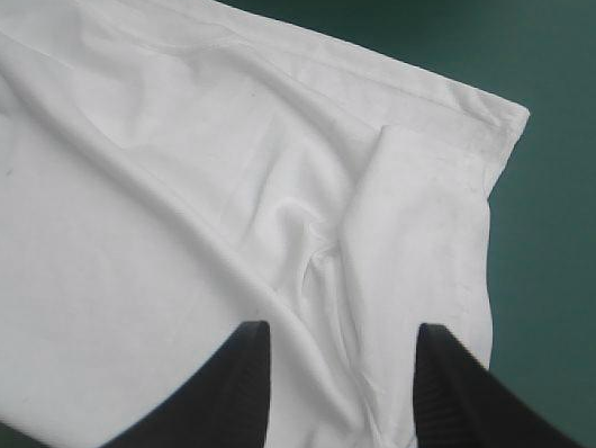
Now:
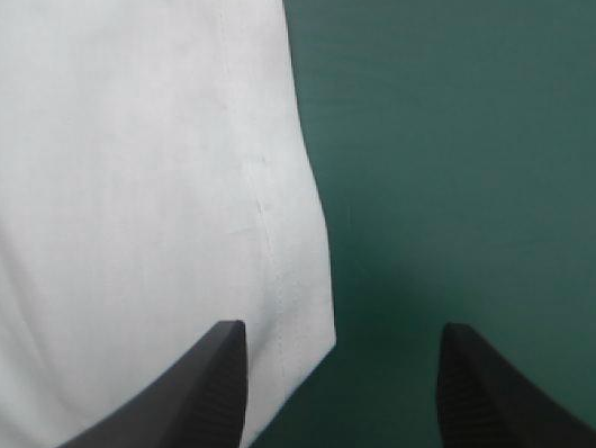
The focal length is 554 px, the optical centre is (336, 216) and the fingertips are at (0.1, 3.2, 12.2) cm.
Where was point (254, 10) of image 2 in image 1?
[475, 216]
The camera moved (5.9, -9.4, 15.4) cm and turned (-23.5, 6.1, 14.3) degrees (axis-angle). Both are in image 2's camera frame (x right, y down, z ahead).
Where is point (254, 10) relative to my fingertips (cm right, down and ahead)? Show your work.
Match in image 1: (475, 216)
Lens distortion: small
Without the rotation = (475, 216) rotated by (23.5, -6.1, -14.3) degrees = (390, -51)
Shift in x = 390 - 254 = 136 px
Pixels from centre = 390 - 336 = 54 px
Depth = (focal length * move right - pixels from centre * move ahead) / shift = (554 * 5.9 - 54 * 15.4) / 136 = (3268.6 - 831.6) / 136 = 2437 / 136 = 17.9 cm
Right of the camera = (x - centre x) * depth / focal length = (254 - 336) * 17.9 / 554 = -2.6 cm
Down from the camera = (y - centre y) * depth / focal length = (10 - 216) * 17.9 / 554 = -6.7 cm
From the fingertips = (right, down, depth) - fingertips = (-2.6, -6.7, 17.9) - (0.1, 3.2, 12.2) = (-2.7, -9.9, 5.7) cm
Between the fingers? no
